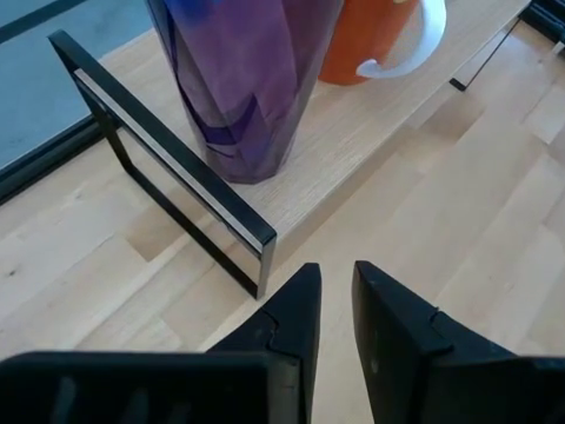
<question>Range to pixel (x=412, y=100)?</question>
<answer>30.9 cm</answer>
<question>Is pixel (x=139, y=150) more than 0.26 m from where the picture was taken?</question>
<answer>Yes</answer>
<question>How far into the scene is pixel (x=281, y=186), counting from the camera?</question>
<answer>26.7 cm</answer>
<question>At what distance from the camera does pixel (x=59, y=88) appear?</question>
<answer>140.3 cm</answer>
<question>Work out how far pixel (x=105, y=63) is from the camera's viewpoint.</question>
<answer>29.6 cm</answer>
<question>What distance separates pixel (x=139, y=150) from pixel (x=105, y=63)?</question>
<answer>15.1 cm</answer>
